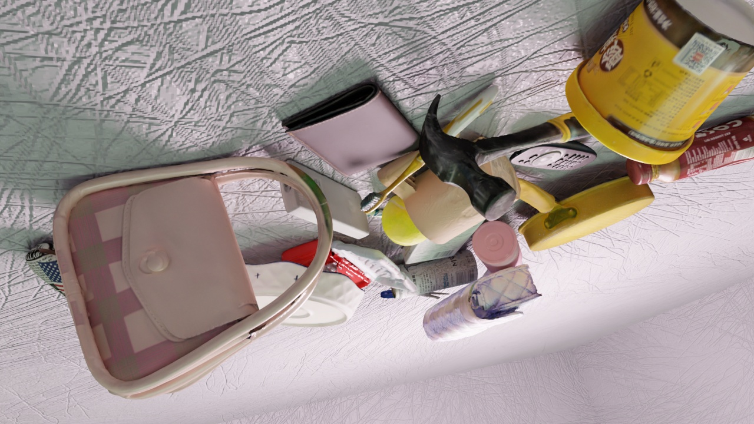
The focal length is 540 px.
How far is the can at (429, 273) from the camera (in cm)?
91.9
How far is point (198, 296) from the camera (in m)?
0.44
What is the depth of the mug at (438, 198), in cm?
59.2
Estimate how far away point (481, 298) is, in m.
0.83
